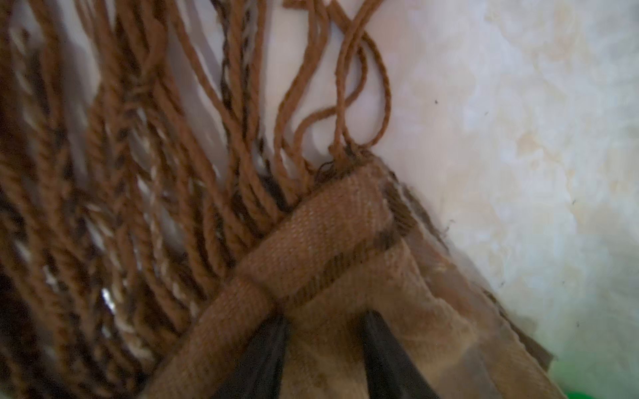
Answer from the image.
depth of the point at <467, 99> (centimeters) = 13
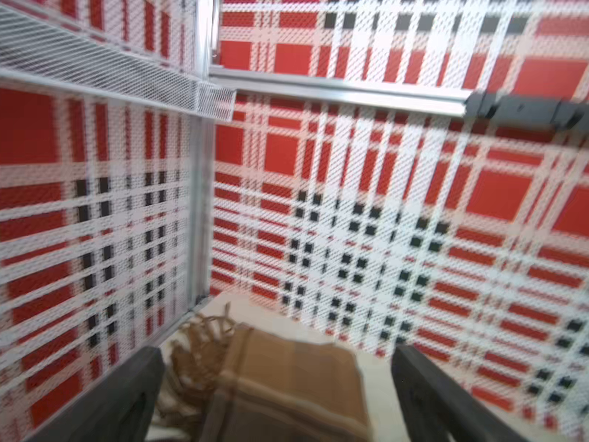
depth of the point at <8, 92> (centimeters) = 24
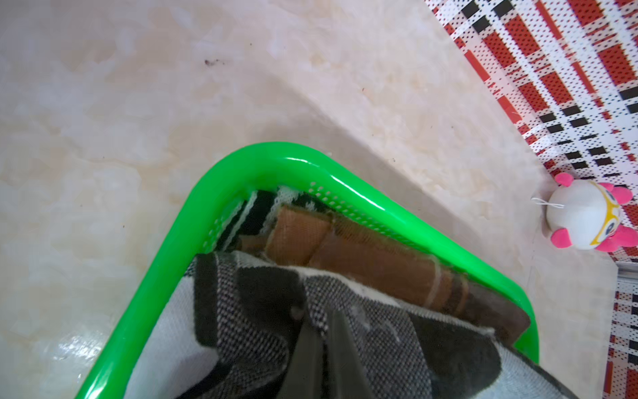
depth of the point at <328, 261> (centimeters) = 16
